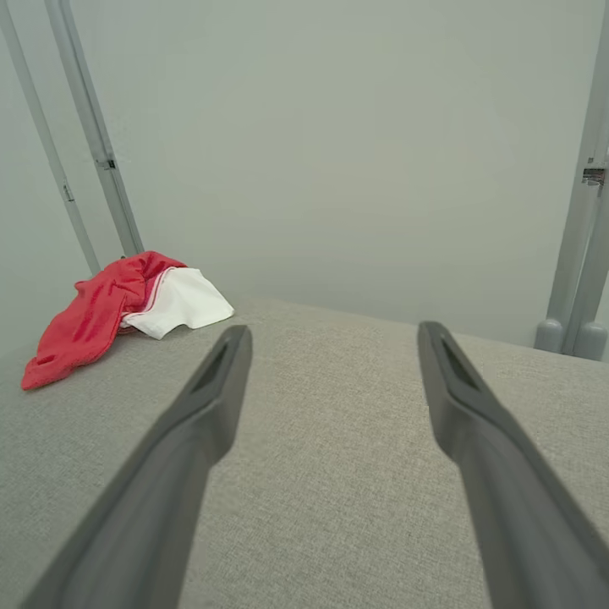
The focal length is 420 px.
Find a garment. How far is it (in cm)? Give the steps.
Location: (115, 293)
Edges: (24, 388), (152, 251)
Span in the image = √((152 - 24)² + (388 - 251)²) = 187 px
True span ≈ 23.1 cm
Depth = focal length × true span / span in the image = 420 × 23.1 / 187 = 51.9 cm
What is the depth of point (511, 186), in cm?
59.4
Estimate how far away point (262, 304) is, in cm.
53.6
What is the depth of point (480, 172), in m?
0.605
